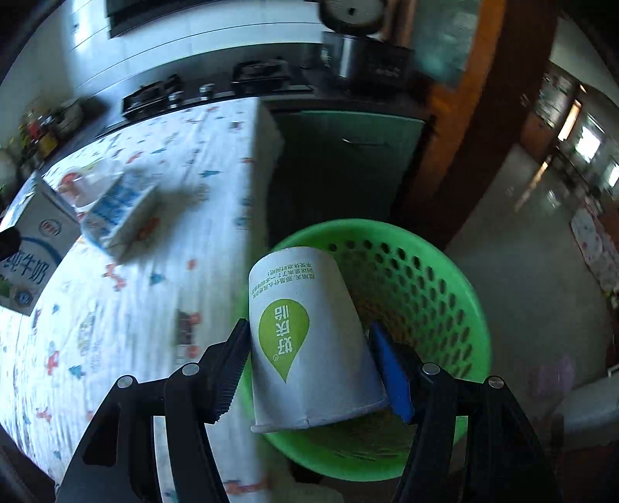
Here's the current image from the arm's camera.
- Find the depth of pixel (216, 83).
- Roughly 63.1 centimetres from the viewpoint.
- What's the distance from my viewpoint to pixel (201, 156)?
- That's 32.1 centimetres.
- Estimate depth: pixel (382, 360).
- Around 9.0 centimetres.
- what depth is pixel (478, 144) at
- Roughly 52.6 centimetres.
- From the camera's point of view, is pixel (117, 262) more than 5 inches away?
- yes
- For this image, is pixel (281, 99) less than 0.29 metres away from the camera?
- no
